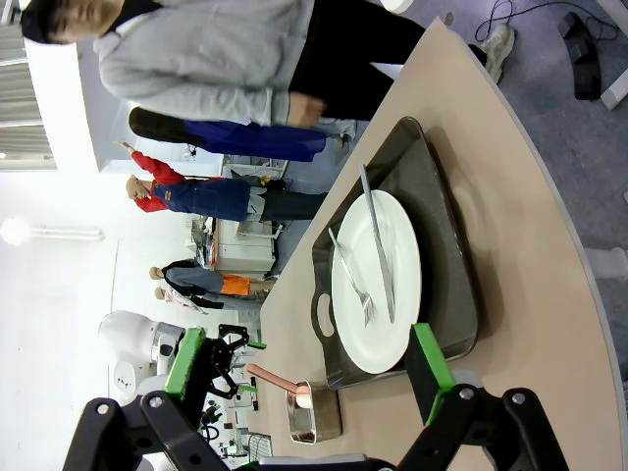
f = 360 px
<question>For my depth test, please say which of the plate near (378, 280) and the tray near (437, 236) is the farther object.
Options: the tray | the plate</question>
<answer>the plate</answer>
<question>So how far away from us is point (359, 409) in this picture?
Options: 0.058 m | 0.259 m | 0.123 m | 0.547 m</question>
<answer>0.547 m</answer>
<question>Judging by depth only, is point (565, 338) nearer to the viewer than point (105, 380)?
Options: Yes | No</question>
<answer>Yes</answer>
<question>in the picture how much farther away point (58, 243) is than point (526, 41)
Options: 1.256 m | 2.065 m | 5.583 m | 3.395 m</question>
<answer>3.395 m</answer>
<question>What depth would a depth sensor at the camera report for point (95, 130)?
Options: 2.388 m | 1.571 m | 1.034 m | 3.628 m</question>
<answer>3.628 m</answer>
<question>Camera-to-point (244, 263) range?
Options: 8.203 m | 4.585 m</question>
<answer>4.585 m</answer>
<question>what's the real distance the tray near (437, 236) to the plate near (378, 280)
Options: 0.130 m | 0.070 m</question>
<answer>0.130 m</answer>
